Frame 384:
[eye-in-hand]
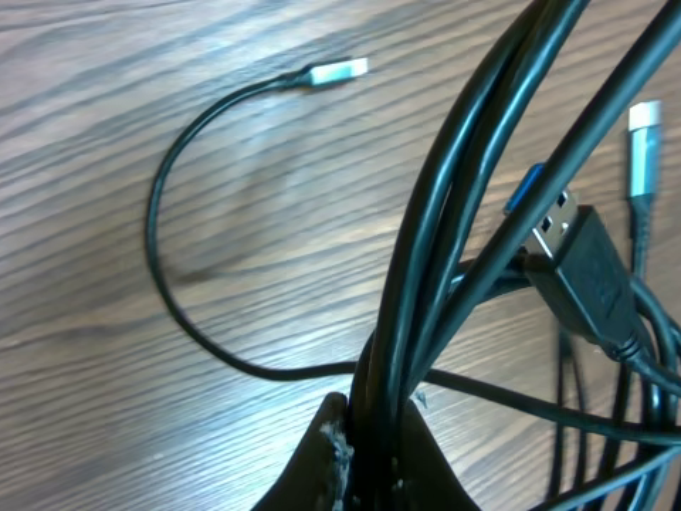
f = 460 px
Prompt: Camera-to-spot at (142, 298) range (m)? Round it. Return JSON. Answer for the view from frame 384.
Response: {"value_m": 0.23}

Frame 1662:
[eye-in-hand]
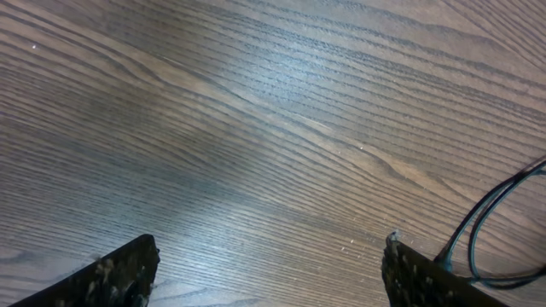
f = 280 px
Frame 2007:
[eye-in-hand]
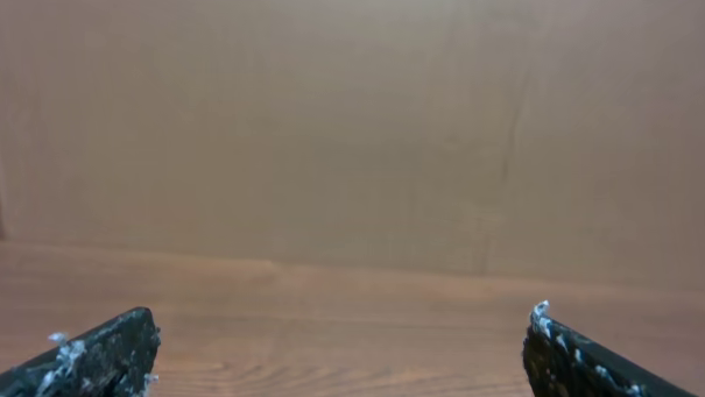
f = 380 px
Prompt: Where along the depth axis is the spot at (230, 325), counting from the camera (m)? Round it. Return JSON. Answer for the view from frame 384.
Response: {"value_m": 0.24}

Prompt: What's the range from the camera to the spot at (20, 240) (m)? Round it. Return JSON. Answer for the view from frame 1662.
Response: {"value_m": 0.19}

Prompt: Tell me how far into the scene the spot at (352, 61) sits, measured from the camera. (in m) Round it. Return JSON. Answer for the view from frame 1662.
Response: {"value_m": 0.21}

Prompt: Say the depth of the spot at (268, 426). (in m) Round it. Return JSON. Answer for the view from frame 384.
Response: {"value_m": 0.26}

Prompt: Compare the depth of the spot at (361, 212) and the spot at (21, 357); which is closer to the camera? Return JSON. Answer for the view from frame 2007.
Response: {"value": "spot at (21, 357)"}

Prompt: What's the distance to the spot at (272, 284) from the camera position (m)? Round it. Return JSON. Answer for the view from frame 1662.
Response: {"value_m": 0.25}

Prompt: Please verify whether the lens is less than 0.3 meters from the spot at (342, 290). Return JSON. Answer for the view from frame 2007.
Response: {"value": false}

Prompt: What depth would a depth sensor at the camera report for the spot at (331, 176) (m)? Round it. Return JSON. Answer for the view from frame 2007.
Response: {"value_m": 0.62}

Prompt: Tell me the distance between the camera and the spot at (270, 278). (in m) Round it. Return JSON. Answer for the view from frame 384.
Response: {"value_m": 0.25}

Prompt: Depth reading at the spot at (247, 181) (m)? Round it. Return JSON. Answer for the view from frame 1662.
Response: {"value_m": 0.21}

